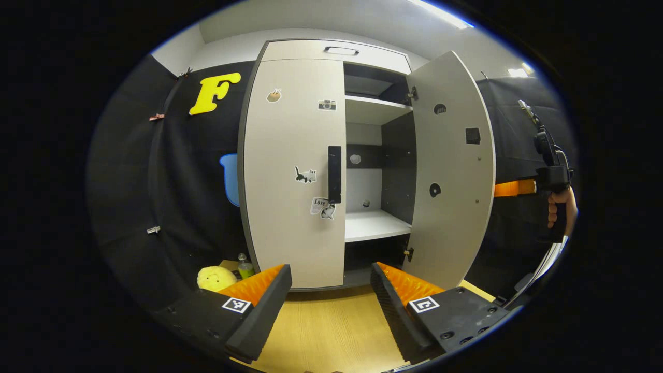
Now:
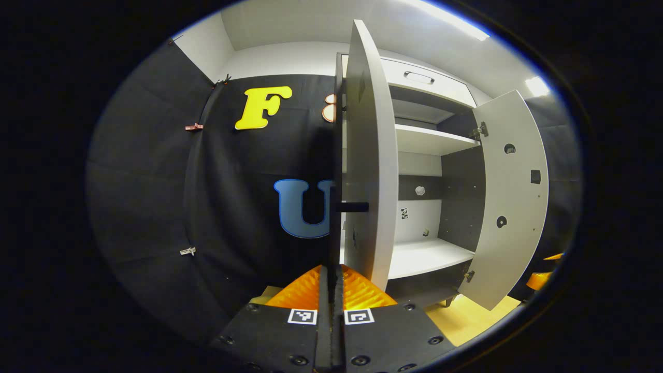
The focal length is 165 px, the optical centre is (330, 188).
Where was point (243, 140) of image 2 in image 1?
[196, 123]
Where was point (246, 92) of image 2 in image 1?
[202, 81]
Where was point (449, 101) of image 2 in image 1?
[380, 70]
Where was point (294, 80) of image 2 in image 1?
[245, 66]
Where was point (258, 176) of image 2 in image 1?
[207, 155]
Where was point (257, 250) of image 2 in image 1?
[210, 224]
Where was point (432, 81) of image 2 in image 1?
[356, 52]
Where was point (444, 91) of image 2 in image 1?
[371, 61]
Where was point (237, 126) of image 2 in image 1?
[191, 112]
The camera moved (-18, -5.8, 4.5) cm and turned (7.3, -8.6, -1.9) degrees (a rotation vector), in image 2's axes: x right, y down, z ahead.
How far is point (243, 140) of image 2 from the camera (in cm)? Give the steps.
Same point in image 1: (196, 123)
Lens distortion: too large to triangulate
Estimated depth ≈ 71.9 cm
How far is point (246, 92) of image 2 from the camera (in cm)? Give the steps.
Same point in image 1: (202, 81)
Lens distortion: too large to triangulate
Estimated depth ≈ 71.1 cm
